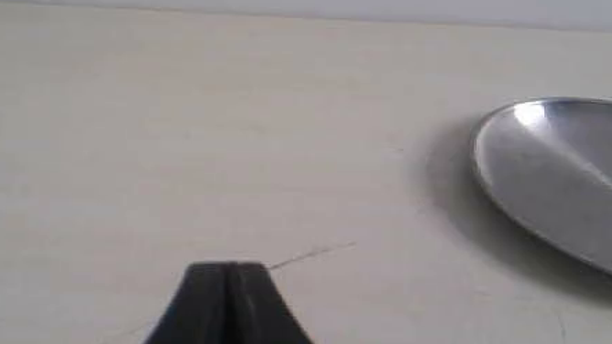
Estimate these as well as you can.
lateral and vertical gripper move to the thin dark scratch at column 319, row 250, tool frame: right by 5.4 cm, down by 13.2 cm
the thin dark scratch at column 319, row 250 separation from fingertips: 28.3 cm
